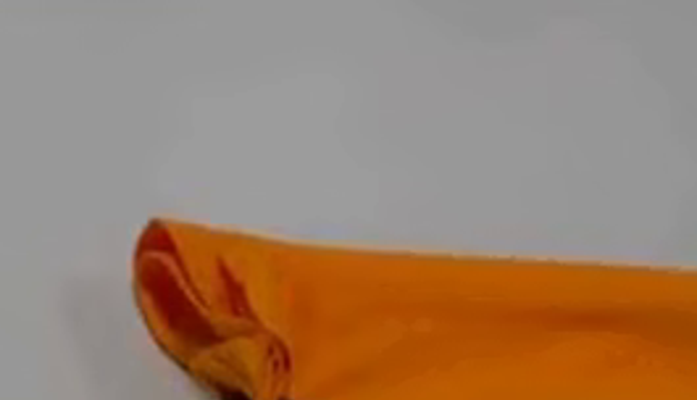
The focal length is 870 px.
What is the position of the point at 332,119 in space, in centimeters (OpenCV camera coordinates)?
(-0.8, -3.3, 36.5)

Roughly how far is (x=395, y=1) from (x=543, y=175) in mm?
158

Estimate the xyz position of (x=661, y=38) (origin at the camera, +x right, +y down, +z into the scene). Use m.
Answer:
(0.178, -0.093, 0.532)

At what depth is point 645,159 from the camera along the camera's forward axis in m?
0.406

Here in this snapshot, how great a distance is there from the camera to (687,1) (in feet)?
1.959

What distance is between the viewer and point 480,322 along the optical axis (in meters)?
0.269

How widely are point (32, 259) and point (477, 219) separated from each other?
165 millimetres

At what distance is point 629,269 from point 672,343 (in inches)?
1.12

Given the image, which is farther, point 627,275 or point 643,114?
point 643,114

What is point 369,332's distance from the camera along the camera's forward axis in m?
0.266

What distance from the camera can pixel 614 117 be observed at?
0.432 metres

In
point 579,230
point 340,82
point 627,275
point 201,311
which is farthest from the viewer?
point 340,82

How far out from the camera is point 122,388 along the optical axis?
22.5cm

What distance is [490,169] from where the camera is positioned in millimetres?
365

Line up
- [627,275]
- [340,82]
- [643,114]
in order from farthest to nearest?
[643,114], [340,82], [627,275]

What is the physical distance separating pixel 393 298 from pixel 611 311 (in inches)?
2.76

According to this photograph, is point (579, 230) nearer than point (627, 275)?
No

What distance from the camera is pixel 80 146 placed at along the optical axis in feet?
0.999

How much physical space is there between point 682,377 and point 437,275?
0.079 m

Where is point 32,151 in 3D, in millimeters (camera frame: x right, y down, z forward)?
(-112, -17, 294)

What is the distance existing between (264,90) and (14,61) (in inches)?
4.13

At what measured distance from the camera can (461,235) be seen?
322mm

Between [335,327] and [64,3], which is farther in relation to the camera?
[64,3]
